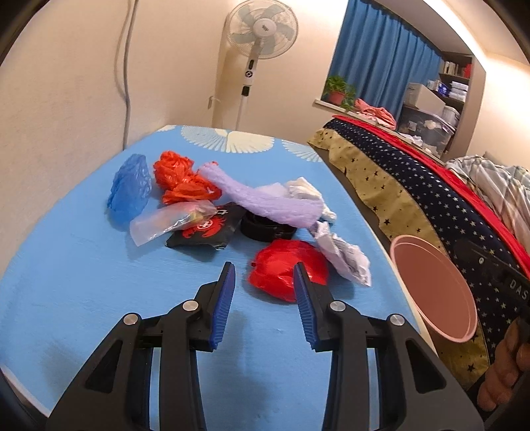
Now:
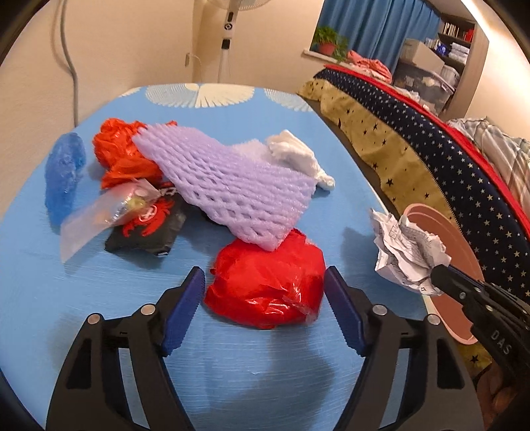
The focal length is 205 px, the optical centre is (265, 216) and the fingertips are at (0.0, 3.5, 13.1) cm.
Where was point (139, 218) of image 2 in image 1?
[198, 227]
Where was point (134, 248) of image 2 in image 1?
[194, 246]
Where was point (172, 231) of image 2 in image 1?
[226, 236]
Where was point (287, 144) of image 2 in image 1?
[302, 188]
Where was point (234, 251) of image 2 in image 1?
[270, 249]
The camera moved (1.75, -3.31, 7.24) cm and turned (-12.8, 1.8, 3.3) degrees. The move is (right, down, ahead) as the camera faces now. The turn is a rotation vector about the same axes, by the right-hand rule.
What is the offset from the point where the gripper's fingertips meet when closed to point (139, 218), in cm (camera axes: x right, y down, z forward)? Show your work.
In image 1: (198, 227)
Lens distortion: too large to triangulate
Estimated depth ~ 13.7 cm
Right of the camera ~ -9.7 cm
Down from the camera ~ 0.2 cm
Offset = (right, down, depth) - fingertips = (-9.7, 0.2, 13.7) - (0.0, 3.5, 13.1) = (-9.7, -3.3, 0.6) cm
Between the fingers? no
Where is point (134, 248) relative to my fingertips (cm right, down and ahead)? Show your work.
In image 1: (194, 246)
Lens distortion: too large to triangulate
Estimated depth ~ 12.3 cm
Right of the camera ~ -9.3 cm
Down from the camera ~ 2.3 cm
Offset = (right, down, depth) - fingertips = (-9.3, 2.3, 12.3) - (0.0, 3.5, 13.1) = (-9.3, -1.2, -0.8) cm
Between the fingers? no
